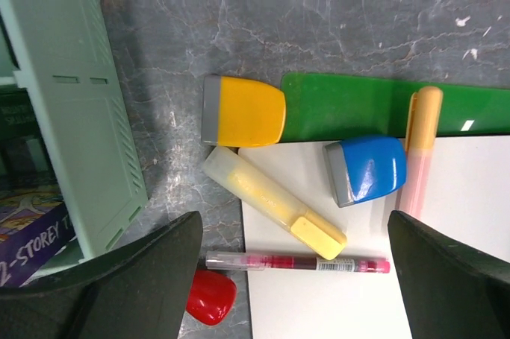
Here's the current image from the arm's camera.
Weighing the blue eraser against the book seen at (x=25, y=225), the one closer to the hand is the blue eraser.
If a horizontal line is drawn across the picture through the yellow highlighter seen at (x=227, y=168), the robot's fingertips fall below it.
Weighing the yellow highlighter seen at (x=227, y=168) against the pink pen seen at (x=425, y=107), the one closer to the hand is the yellow highlighter.
